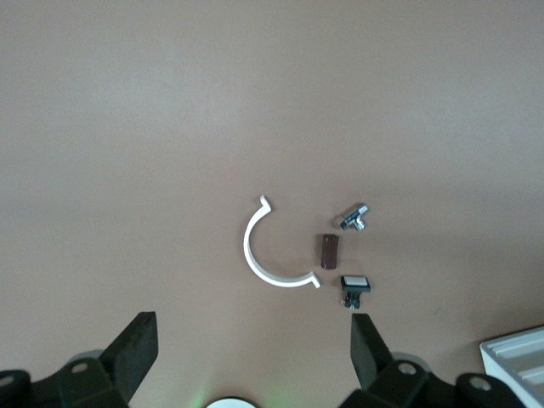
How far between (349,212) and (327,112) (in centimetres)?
18.3

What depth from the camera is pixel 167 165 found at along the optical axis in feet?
1.958

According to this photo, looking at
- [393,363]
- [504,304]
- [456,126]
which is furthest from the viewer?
[504,304]

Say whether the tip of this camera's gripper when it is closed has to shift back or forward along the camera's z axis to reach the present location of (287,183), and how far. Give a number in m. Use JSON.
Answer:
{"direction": "forward", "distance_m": 0.434}

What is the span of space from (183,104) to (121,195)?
20.5cm

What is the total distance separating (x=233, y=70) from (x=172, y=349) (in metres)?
0.560

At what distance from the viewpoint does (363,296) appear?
64.2 cm

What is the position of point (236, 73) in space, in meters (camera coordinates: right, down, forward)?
(-0.065, -0.229, 0.560)

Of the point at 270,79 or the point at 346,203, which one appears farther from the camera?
the point at 346,203

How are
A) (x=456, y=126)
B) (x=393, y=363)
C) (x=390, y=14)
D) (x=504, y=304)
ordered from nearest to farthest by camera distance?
1. (x=393, y=363)
2. (x=390, y=14)
3. (x=456, y=126)
4. (x=504, y=304)

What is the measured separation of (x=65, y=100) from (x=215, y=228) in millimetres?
347

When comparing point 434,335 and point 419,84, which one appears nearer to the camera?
point 419,84

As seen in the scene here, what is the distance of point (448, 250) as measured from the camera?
617 millimetres

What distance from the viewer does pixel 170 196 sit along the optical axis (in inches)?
23.99

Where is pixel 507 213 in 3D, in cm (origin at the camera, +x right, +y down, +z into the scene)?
(42.8, 1.1, 59.9)

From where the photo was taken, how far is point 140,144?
59.0 centimetres

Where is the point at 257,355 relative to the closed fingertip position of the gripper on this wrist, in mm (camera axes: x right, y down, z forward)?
(-24, 243, 512)

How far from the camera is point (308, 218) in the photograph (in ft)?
2.005

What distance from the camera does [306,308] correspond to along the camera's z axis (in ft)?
2.134

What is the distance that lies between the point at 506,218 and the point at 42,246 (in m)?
0.880

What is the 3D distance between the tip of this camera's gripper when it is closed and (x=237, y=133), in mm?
463

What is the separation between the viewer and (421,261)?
623 millimetres

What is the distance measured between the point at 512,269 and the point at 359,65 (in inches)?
18.80

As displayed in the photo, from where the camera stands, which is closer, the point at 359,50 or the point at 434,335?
the point at 359,50

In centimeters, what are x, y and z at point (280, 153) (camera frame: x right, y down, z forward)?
(1.1, -9.6, 58.7)

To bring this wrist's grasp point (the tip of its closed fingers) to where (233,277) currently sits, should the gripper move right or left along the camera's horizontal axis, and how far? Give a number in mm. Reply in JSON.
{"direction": "left", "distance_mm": 70}

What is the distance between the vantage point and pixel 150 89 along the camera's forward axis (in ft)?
1.865
